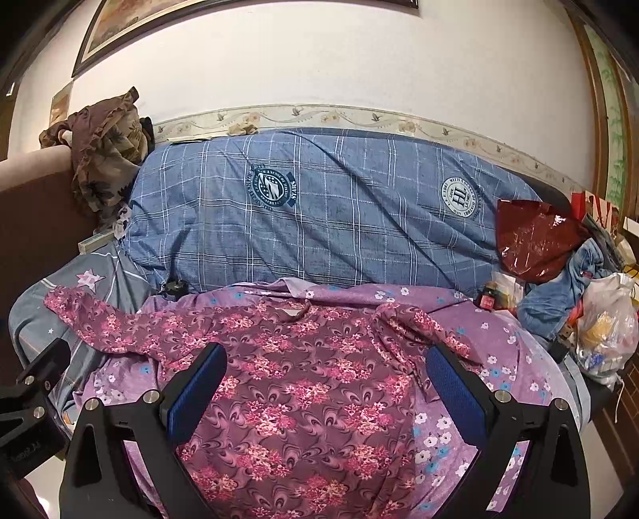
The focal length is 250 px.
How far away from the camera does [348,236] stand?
24.99 inches

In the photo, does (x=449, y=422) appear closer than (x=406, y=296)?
Yes

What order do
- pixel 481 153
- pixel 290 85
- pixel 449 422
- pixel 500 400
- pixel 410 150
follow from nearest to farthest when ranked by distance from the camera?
pixel 500 400 < pixel 449 422 < pixel 410 150 < pixel 290 85 < pixel 481 153

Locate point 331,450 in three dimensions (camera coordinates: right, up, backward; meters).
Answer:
(0.010, -0.244, -0.277)

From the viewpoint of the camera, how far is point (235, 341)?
45.2 cm

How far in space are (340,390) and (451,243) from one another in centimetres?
51.4

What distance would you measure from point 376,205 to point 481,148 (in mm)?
694

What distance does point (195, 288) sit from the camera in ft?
2.100

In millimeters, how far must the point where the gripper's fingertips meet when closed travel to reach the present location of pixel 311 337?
374

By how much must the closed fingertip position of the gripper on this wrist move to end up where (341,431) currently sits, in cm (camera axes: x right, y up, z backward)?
(2.4, -19.3, -17.6)

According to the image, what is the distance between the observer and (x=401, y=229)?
0.632m

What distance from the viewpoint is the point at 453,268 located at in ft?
2.131

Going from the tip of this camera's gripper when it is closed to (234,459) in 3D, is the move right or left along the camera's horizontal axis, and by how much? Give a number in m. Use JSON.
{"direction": "left", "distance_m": 0.125}

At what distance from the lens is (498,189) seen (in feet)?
2.055

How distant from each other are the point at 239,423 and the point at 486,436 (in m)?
0.347

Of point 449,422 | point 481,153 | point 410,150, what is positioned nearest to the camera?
point 449,422

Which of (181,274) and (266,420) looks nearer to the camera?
(266,420)

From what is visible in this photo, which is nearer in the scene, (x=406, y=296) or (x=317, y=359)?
(x=317, y=359)

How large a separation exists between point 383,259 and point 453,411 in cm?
58.3

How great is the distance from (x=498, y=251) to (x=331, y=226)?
54.2 centimetres

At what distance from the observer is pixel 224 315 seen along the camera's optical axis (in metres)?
0.511

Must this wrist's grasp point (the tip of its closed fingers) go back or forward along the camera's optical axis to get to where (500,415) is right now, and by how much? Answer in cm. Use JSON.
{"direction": "back", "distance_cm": 7.7}

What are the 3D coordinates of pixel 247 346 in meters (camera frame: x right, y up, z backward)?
(-0.147, -0.139, -0.440)

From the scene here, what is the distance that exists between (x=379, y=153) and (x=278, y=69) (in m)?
0.557

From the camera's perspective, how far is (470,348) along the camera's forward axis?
0.369m

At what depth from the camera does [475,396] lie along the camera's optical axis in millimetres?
65

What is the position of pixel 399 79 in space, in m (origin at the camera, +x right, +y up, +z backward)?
(0.303, 0.778, -0.721)
